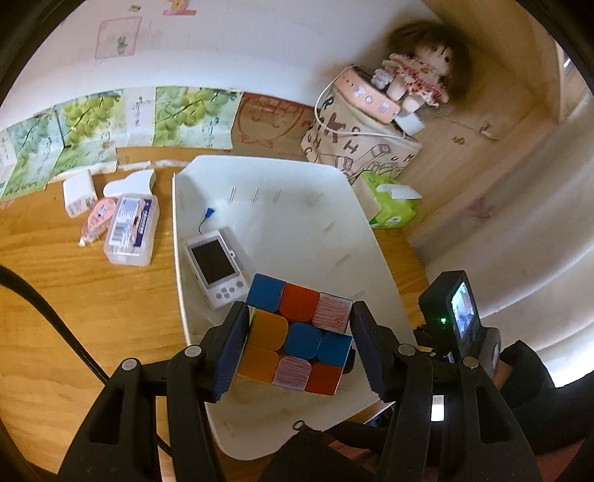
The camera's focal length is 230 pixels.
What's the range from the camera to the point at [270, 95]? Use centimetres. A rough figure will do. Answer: 35 centimetres
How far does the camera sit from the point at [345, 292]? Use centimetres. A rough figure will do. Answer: 33 centimetres
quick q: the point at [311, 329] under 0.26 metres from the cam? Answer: Yep
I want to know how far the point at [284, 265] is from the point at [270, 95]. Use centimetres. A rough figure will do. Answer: 31 centimetres
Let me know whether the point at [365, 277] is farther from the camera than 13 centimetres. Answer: Yep
